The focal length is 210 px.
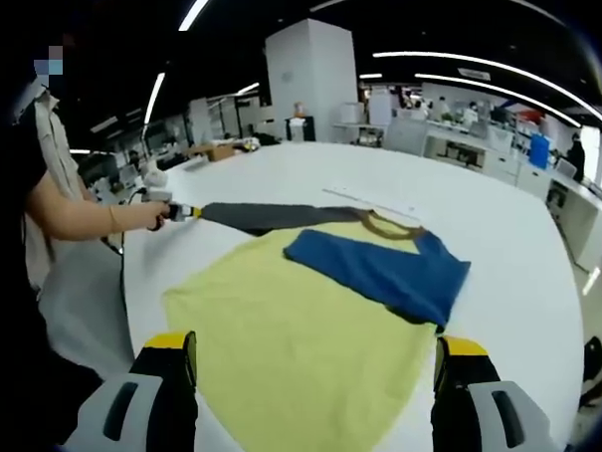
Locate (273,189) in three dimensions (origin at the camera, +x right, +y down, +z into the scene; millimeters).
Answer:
(-87, -113, 651)

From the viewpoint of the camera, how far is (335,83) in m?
2.654

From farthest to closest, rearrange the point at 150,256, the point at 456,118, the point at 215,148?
the point at 456,118, the point at 215,148, the point at 150,256

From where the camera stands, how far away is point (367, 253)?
13.10 inches

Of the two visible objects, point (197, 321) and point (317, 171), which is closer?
point (197, 321)

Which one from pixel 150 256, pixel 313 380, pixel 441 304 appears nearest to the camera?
pixel 313 380

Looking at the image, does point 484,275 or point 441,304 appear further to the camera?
point 484,275

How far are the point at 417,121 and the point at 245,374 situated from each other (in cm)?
202.1

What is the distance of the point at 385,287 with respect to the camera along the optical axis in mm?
266

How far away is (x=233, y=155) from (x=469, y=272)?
1.402m

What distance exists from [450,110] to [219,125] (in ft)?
21.777

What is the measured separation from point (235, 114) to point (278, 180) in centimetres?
580.0

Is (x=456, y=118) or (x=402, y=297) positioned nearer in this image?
(x=402, y=297)

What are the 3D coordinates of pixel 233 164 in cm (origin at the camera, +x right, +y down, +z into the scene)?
(-36.9, -33.5, 107.8)

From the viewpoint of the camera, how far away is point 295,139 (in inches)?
51.46

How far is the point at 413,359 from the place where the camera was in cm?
17.2

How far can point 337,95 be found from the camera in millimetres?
2763

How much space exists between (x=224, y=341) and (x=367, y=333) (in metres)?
0.178

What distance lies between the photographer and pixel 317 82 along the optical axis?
245.2 centimetres

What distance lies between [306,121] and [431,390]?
3.071m

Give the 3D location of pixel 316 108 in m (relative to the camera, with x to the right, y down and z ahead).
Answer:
(0.204, -1.667, 2.643)

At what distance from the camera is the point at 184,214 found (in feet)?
1.521

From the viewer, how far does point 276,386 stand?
0.173 metres
